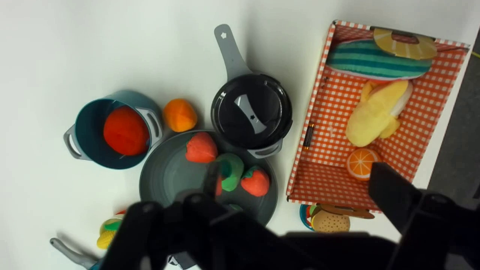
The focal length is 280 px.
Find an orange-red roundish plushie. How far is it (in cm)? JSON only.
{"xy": [126, 131], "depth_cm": 41.5}
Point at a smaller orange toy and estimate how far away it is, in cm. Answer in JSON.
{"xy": [180, 115], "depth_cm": 44.0}
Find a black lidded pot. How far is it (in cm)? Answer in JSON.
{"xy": [251, 113], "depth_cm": 37.7}
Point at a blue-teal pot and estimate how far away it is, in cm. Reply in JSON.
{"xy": [137, 98], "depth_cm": 44.3}
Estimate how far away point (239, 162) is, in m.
0.469
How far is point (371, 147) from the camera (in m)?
0.488
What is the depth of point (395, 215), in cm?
13.3
